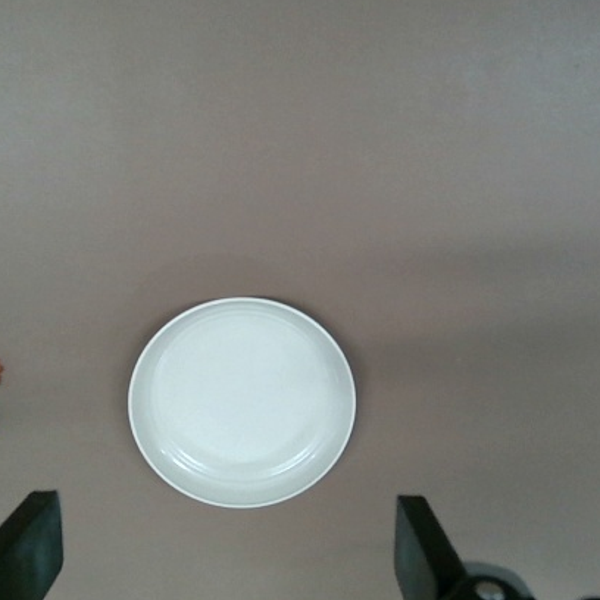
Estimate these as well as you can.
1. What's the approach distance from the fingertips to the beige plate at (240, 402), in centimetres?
34.7
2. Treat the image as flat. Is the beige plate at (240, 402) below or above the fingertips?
Above.
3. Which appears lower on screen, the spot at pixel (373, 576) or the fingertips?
The spot at pixel (373, 576).
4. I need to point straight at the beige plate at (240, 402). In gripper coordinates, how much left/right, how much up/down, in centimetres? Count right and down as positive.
[-1.4, 7.3]
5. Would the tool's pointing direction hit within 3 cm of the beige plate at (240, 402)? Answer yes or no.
No.
